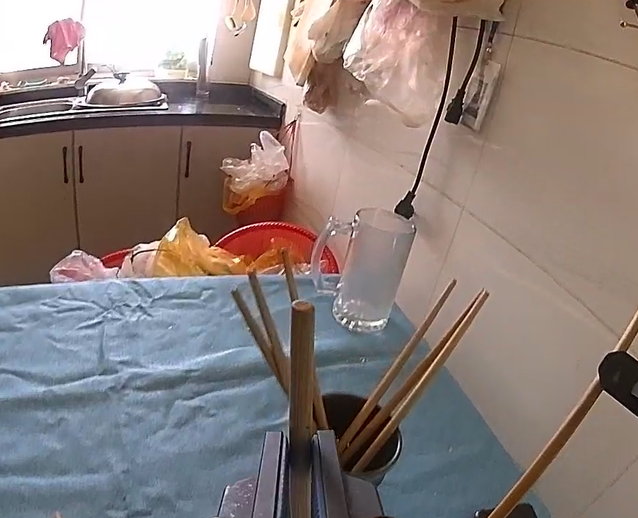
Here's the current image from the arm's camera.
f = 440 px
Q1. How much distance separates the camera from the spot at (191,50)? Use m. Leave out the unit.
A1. 1.73

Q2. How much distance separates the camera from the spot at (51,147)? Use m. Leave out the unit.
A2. 1.20

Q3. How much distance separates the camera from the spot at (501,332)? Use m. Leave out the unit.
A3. 0.60

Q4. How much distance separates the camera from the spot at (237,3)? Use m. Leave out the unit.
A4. 1.59

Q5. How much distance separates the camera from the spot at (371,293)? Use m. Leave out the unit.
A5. 0.57

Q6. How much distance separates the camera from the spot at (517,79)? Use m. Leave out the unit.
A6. 0.55

